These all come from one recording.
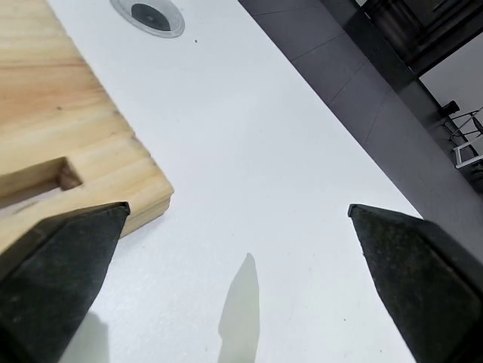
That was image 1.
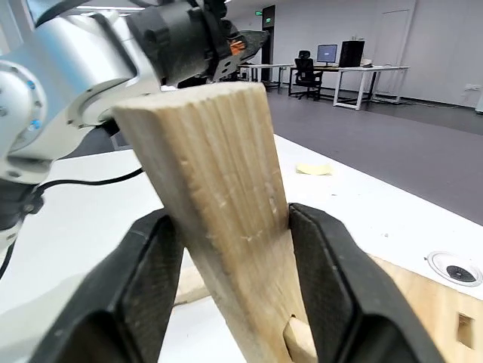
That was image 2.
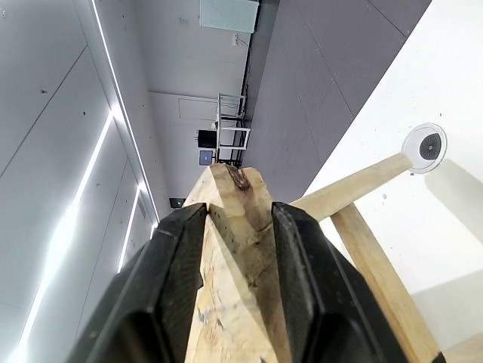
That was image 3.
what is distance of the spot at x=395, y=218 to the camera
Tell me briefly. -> 0.306 metres or so.
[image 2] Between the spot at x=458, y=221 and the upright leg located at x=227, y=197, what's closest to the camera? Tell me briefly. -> The upright leg located at x=227, y=197 sits closer.
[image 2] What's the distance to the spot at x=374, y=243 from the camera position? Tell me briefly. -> I'd estimate 0.332 metres.
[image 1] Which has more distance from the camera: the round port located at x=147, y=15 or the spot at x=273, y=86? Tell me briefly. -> The spot at x=273, y=86, by depth.
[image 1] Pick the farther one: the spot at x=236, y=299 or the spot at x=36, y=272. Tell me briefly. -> The spot at x=236, y=299 is the more distant one.
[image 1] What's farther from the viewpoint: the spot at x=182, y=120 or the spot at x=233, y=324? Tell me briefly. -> That's the spot at x=182, y=120.
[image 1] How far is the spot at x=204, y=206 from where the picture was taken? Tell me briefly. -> It's about 0.144 metres away.
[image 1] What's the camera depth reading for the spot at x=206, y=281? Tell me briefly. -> Roughly 0.126 metres from the viewpoint.
